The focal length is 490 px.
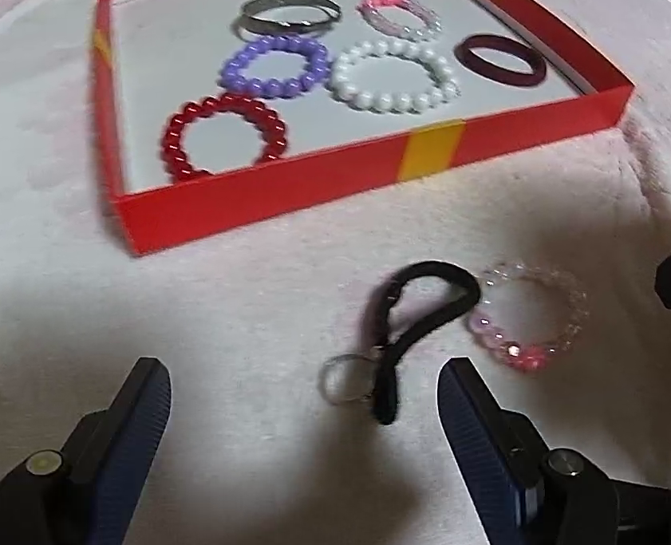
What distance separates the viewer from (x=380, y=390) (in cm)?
15.4

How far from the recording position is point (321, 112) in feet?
0.741

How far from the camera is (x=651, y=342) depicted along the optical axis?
0.545 ft

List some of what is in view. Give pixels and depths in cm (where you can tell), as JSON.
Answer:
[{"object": "silver bangle", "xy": [290, 13]}, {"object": "clear pink bead bracelet", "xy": [533, 323]}, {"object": "small metal ring", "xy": [345, 381]}, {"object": "black looped strap", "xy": [421, 331], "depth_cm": 16.1}, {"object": "shallow red tray", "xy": [357, 168], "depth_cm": 18.7}, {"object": "small pink-and-white bracelet", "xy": [399, 13]}]

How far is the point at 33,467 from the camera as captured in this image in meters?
0.071

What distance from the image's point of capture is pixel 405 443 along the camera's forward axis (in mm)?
149

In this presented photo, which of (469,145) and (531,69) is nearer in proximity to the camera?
(469,145)

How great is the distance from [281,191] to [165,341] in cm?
7.0

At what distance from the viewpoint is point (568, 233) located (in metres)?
0.195

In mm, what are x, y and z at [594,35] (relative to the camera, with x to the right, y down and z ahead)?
(204, -177, 308)

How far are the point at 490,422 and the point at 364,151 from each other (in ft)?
0.384

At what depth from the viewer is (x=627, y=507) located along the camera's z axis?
0.231 ft

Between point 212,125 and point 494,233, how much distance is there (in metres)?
0.136

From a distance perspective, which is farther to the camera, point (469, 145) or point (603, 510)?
point (469, 145)

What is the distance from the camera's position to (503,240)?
0.627 feet

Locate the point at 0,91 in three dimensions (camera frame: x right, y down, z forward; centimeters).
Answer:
(-22.4, -11.9, 25.6)

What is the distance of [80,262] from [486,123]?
180mm

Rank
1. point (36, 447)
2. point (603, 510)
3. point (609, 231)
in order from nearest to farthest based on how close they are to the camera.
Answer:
point (603, 510) < point (36, 447) < point (609, 231)
